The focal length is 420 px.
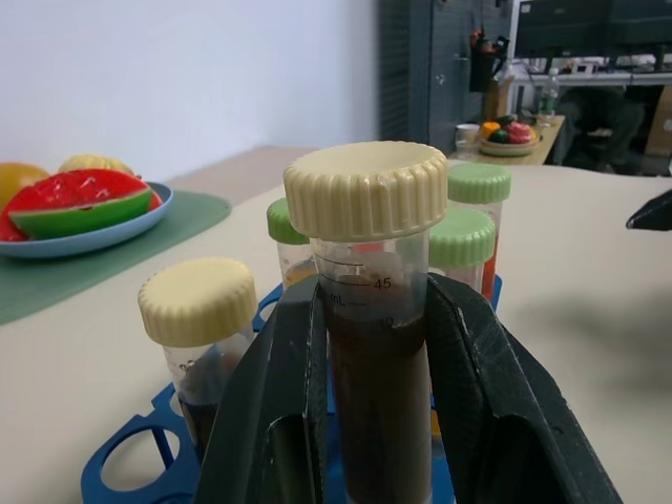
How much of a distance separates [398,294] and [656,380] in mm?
236

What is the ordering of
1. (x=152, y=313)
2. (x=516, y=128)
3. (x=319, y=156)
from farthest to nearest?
(x=516, y=128) > (x=152, y=313) > (x=319, y=156)

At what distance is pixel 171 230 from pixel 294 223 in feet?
1.44

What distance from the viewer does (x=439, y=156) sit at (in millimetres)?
79

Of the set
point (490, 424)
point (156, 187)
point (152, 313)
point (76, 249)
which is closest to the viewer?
point (490, 424)

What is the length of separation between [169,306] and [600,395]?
23.0cm

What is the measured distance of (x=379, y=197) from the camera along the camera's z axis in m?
0.07

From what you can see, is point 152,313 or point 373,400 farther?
point 152,313

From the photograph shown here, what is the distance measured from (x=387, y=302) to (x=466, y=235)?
0.248 feet

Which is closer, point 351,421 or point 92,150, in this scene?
point 351,421

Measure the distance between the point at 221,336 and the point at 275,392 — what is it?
0.07m

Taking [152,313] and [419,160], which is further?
[152,313]

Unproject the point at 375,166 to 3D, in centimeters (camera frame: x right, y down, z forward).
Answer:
(0.7, -1.6, 7.6)

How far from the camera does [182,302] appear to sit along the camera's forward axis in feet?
0.41

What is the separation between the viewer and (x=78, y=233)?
0.41 metres

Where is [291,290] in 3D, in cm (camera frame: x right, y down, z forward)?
(-0.9, 0.7, 8.7)

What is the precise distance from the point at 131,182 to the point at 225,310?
1.389 feet

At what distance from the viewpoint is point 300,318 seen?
7.6 centimetres

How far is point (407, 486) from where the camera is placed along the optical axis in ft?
0.33

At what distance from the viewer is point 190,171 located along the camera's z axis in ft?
2.40

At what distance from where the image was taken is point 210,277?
0.442 feet

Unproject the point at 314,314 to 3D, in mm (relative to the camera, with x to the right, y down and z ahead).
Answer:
(-4, 11, 79)

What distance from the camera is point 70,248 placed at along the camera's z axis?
15.92 inches
